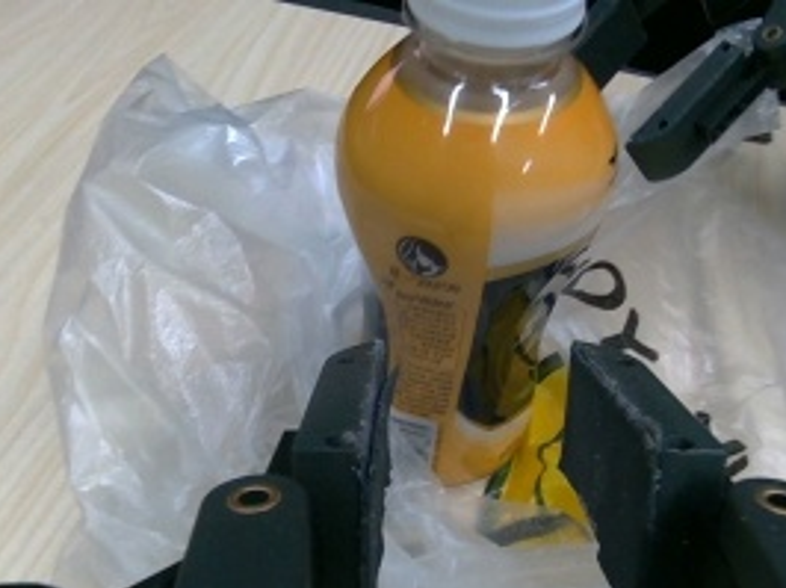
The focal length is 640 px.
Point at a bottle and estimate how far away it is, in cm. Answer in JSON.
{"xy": [477, 143], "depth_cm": 11.4}
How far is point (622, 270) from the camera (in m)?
0.254
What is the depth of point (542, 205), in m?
0.119
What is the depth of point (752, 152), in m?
0.332
